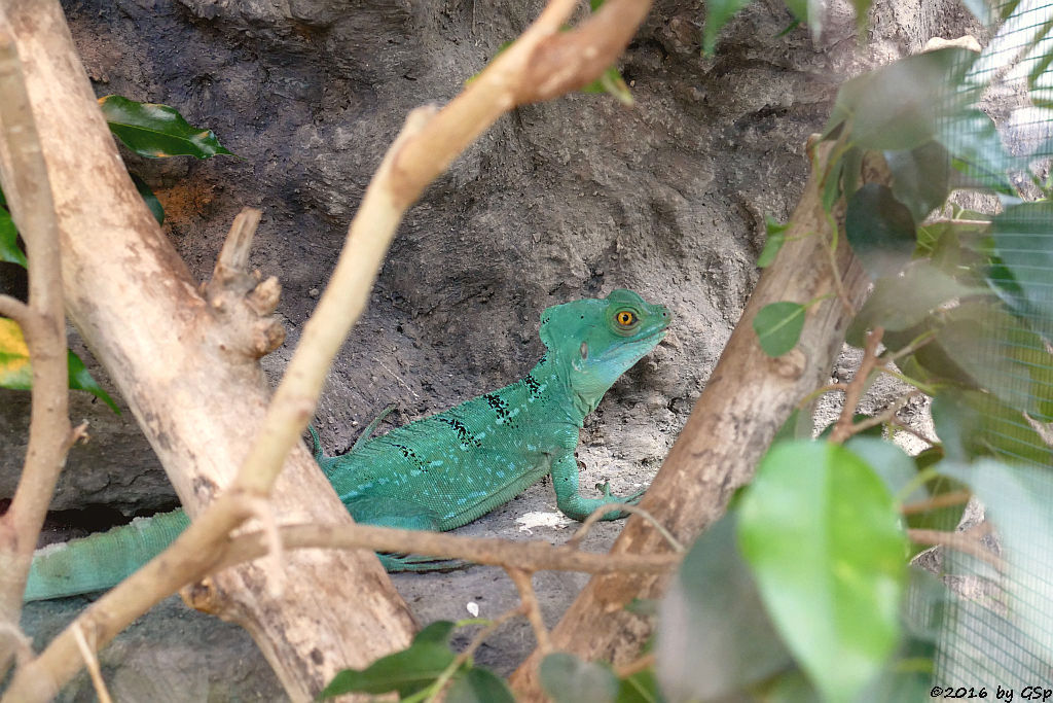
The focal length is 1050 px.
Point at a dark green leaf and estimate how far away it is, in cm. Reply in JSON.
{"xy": [901, 100], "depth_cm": 46.8}
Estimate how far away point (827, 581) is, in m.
0.335
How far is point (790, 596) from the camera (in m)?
0.331
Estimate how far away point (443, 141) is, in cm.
38.6
